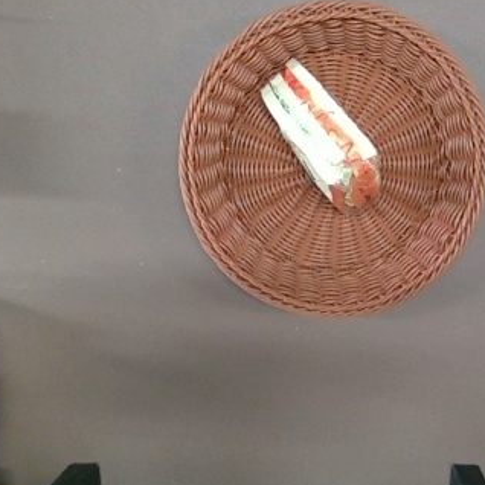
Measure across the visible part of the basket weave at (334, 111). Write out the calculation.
Actual span ~ 29.0 cm
Edge pixels: (334, 0), (334, 314)
Span in the image = 314 - 0 = 314 px
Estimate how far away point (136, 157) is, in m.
0.603
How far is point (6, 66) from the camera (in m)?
0.580
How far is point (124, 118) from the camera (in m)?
0.594
